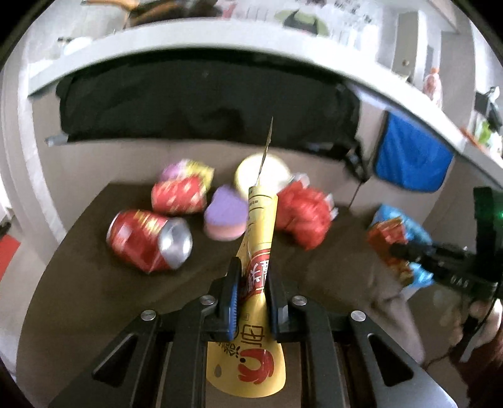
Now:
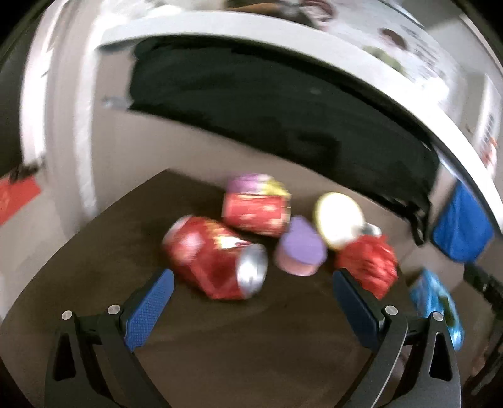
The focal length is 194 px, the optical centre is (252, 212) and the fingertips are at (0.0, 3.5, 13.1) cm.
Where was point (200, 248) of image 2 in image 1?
[131, 236]
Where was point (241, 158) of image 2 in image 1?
[164, 152]
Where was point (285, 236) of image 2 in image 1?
[209, 208]
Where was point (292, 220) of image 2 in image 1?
[215, 192]
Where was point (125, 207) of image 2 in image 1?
[81, 225]
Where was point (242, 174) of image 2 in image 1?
[167, 166]
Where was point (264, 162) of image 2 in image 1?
[182, 149]
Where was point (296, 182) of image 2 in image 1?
[218, 157]
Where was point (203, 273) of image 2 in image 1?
[137, 255]
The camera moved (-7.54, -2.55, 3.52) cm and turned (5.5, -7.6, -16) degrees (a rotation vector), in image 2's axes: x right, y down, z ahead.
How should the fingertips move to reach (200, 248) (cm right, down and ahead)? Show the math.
Same point in image 1: (131, 236)
Lens distortion: too large to triangulate
Depth ~ 18.6 cm
Right of the camera ~ -5.2 cm
Down from the camera ~ 3.7 cm
From the fingertips = (right, down, depth) - fingertips = (-5.2, 3.7, 18.6) - (0.0, 3.5, 13.1) = (-5.2, 0.2, 5.5) cm
Is that point where the fingertips would close? no
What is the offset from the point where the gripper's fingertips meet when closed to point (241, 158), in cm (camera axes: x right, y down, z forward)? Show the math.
Same point in image 1: (164, 152)
Lens distortion: too large to triangulate
Depth ~ 34.6 cm
Right of the camera ~ -2.0 cm
Down from the camera ~ -10.0 cm
From the fingertips = (right, down, depth) - fingertips = (-2.0, -10.0, 34.6) - (0.0, 3.5, 13.1) = (-2.0, -13.5, 21.5) cm
Is that point where the fingertips would close? no
